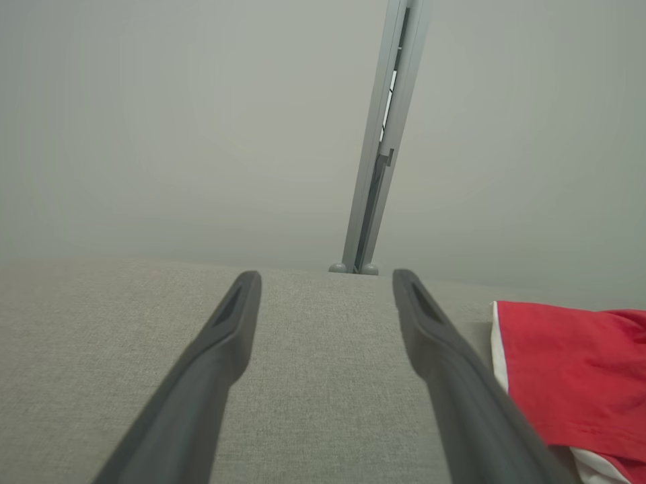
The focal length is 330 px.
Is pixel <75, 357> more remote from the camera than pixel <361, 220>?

no

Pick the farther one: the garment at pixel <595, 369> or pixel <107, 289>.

pixel <107, 289>

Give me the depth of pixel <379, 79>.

approximately 592 mm

